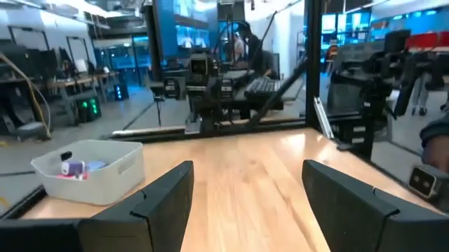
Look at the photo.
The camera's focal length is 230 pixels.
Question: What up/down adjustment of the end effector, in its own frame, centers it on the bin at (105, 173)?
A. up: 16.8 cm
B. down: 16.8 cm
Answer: B

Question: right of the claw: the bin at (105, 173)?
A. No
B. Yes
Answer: A

